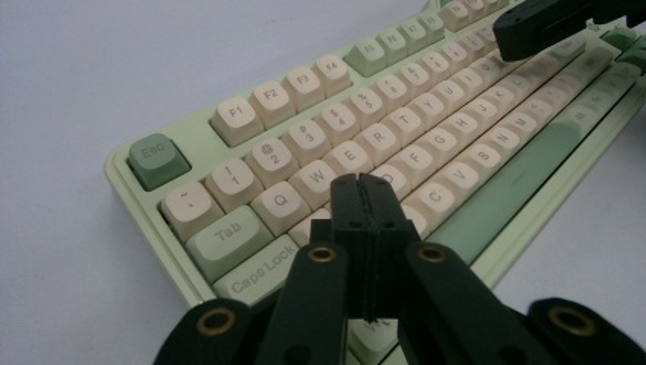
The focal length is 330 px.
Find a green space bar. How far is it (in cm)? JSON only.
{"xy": [470, 230], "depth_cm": 13.3}
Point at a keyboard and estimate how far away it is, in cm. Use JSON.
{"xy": [483, 133], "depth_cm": 17.2}
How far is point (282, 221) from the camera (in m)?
0.13
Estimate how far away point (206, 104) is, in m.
0.20
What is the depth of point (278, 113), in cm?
15.4
